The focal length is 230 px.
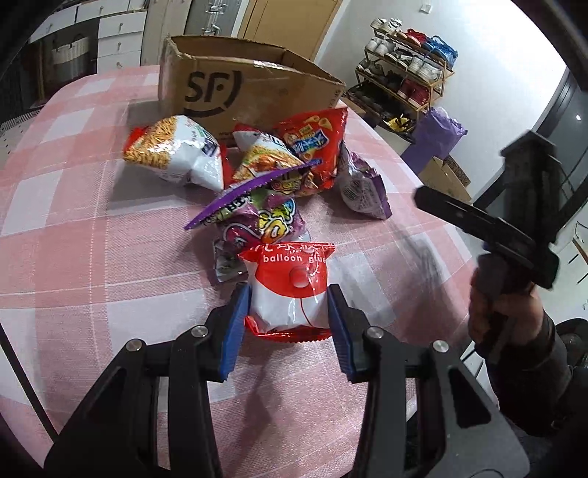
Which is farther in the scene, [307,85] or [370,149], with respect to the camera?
[370,149]

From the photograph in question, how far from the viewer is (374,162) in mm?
365

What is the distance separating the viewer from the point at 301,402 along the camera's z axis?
0.120 meters

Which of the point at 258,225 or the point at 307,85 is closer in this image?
the point at 258,225

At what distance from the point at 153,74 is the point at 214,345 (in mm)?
521

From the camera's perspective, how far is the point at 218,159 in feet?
0.577

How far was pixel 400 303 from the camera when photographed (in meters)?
0.204

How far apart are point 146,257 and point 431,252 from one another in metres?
0.340

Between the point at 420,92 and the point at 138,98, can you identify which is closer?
the point at 138,98

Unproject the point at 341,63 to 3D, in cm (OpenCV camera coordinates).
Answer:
(61.9, -195.1, 200.9)

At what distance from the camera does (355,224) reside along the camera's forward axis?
0.244 meters

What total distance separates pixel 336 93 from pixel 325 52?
2.893 metres

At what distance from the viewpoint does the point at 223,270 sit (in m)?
0.150

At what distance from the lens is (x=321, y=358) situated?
14.6 cm

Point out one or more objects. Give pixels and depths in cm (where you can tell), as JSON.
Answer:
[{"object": "white noodle-snack bag", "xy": [176, 150], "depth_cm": 14.7}, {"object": "red bag", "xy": [315, 135], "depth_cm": 21.6}, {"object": "pink checked tablecloth", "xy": [92, 257]}, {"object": "open SF cardboard box", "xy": [239, 92], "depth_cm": 18.5}, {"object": "shoe rack", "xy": [408, 74], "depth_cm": 122.2}, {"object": "purple bag", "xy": [437, 135], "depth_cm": 118.2}]

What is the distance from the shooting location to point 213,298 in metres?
0.145

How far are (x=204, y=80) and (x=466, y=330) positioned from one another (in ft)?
1.412

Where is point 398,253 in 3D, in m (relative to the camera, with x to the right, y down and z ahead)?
(0.132, 0.024, 0.247)
